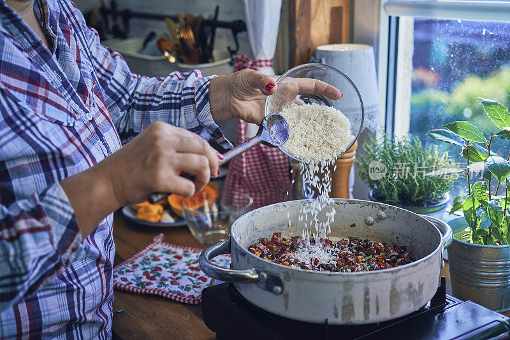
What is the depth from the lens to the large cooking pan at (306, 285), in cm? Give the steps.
Edges: (199, 260), (442, 260)
Actual size parallel to the image plane ~ 34.7 cm
Size in pixels = 442 - 199 = 243 px
Focal length ~ 500 px
Depth = focal length * actual size / size in pixels = 500 * 34.7 / 243 = 71.4 cm
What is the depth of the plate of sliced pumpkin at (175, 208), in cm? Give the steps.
Edges: (122, 214), (218, 188)
Actual size parallel to the image plane ~ 31.0 cm
Size in pixels = sqrt((218 - 122)**2 + (214 - 188)**2) = 99 px
Depth = focal length * actual size / size in pixels = 500 * 31.0 / 99 = 156.6 cm
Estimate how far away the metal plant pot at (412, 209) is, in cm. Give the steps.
Edges: (368, 196), (449, 199)
Actual size parallel to the image plane ~ 19.5 cm
Size in pixels = sqrt((449 - 368)**2 + (199 - 196)**2) = 81 px
Depth = focal length * actual size / size in pixels = 500 * 19.5 / 81 = 120.4 cm
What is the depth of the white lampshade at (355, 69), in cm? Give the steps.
Edges: (317, 46), (379, 125)
Actual size parallel to the image plane ~ 28.1 cm
Size in pixels = sqrt((379 - 317)**2 + (125 - 46)**2) = 100 px
Depth = focal length * actual size / size in pixels = 500 * 28.1 / 100 = 140.5 cm
